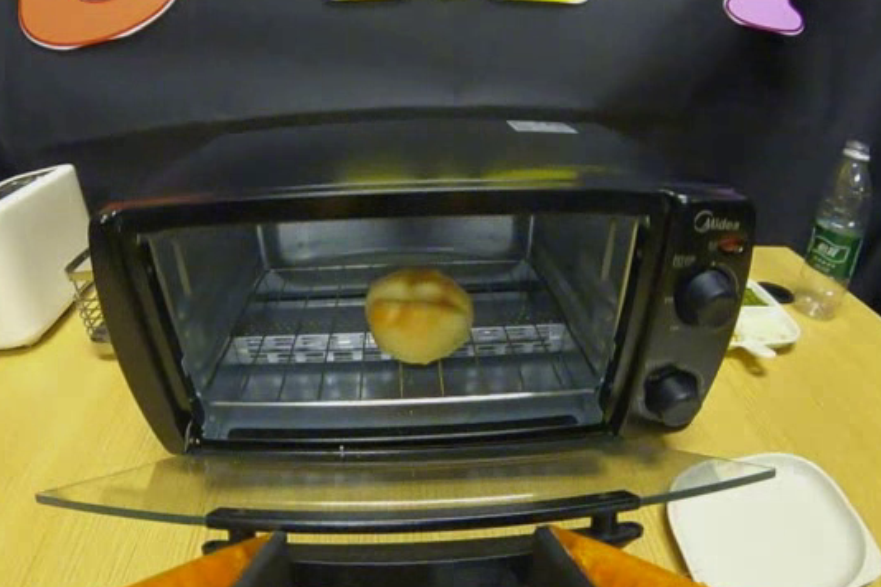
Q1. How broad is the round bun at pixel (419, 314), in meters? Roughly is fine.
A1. about 0.06 meters

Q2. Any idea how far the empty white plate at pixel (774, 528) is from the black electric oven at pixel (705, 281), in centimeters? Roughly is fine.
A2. about 18 centimeters

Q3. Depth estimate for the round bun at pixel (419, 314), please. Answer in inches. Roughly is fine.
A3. about 12 inches

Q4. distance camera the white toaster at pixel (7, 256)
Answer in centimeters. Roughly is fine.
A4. about 37 centimeters

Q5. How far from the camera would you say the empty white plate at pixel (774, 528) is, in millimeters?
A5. about 237 millimeters

